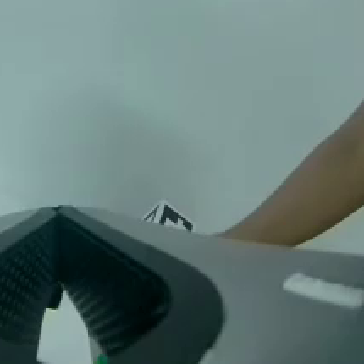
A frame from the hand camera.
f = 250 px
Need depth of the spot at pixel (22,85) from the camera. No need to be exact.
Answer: 0.40 m.
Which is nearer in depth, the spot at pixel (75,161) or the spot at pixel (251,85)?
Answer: The spot at pixel (75,161).
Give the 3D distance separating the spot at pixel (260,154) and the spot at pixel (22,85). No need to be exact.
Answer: 0.58 m.
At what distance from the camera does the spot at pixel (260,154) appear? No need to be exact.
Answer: 0.70 m.
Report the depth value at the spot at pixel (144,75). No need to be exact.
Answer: 0.50 m.
